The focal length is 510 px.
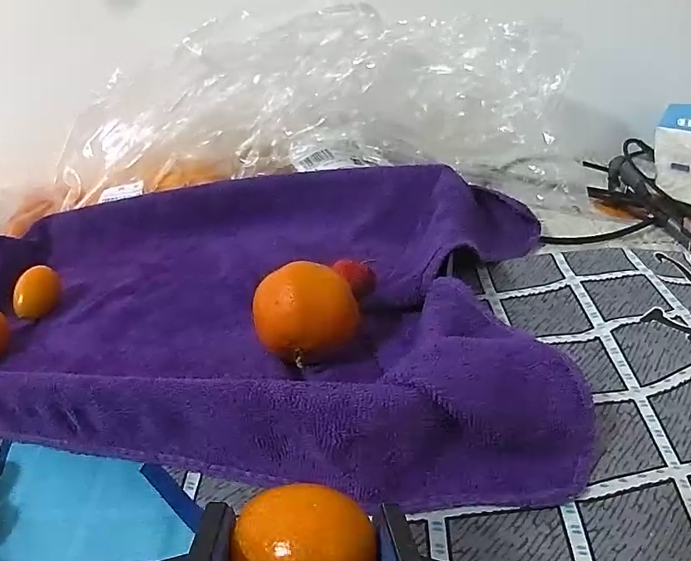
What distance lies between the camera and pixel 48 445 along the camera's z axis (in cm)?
18.9

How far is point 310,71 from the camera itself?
40.9 centimetres

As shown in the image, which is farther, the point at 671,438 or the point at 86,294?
the point at 86,294

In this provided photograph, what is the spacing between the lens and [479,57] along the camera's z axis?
358 millimetres

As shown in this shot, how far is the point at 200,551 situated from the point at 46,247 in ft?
1.193

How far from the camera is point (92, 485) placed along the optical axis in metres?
0.171

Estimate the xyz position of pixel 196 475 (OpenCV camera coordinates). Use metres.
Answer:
(-0.054, 0.070, 0.170)

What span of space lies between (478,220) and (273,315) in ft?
0.433

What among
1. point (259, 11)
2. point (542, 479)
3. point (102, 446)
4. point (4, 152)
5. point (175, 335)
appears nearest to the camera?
point (542, 479)

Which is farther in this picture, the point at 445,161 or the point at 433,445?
the point at 445,161

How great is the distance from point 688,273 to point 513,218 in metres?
0.107

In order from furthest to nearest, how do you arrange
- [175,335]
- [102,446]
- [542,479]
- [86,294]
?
[86,294]
[175,335]
[102,446]
[542,479]

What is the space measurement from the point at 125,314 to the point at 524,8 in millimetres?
417

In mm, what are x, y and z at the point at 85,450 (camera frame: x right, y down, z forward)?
(-108, 67, 184)

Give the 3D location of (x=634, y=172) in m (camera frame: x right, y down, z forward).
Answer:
(0.203, -0.086, 0.319)

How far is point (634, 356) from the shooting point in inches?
7.33

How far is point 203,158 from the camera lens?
1.375 ft

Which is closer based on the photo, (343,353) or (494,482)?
(494,482)

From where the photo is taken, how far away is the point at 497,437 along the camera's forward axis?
14.0cm

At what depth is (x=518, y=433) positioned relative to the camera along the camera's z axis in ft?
0.460

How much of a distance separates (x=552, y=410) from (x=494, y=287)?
11.3cm

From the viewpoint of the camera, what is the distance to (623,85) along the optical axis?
42.3 cm

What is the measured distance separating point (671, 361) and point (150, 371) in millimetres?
227
